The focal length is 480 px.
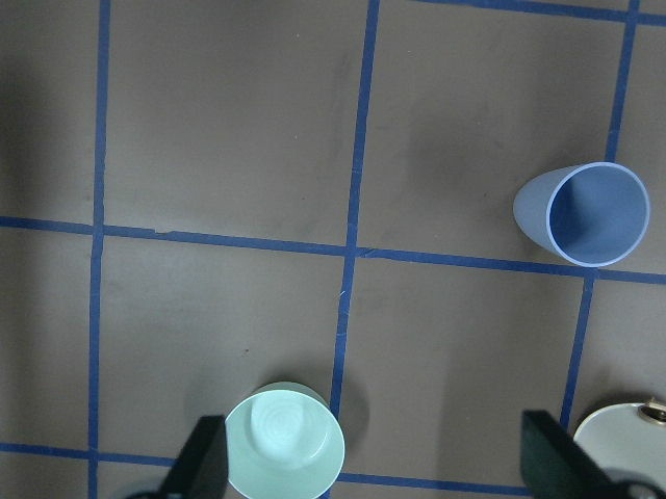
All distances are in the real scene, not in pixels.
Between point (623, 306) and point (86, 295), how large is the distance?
0.532 metres

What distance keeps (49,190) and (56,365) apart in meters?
0.176

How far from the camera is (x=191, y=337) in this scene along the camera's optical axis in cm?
48.1

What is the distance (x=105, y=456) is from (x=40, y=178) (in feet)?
0.957

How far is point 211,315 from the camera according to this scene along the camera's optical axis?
1.567 feet

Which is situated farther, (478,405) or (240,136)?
(478,405)

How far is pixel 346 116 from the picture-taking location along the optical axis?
0.449 meters

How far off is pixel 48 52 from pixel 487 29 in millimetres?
403

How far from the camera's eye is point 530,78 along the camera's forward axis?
1.458ft

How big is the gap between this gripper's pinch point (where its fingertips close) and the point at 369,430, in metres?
0.362

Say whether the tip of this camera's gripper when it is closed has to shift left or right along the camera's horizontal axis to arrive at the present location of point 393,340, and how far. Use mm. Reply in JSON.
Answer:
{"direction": "right", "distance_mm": 44}

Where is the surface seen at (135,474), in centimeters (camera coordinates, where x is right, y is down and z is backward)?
(-21.4, 24.0, -50.4)

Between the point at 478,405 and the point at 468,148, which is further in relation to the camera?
the point at 478,405

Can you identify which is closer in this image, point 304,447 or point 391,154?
point 391,154

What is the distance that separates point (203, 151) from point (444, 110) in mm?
230

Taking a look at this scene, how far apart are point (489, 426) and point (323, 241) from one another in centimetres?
25.8

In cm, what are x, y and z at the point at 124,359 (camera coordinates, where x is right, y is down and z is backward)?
(-21.7, 11.4, -48.4)

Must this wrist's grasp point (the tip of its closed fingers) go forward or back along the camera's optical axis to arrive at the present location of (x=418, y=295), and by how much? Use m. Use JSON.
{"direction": "forward", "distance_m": 0.315}

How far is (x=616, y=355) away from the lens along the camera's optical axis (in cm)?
48.4

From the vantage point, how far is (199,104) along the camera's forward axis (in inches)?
17.60

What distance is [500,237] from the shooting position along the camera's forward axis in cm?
46.7

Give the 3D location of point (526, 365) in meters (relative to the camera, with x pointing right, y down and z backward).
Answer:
(0.189, 0.121, -0.486)

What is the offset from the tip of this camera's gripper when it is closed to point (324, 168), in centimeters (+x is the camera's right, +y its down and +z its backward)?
(-2.5, -13.3, -29.7)

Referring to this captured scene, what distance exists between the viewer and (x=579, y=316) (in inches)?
18.85

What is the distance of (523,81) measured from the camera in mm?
445
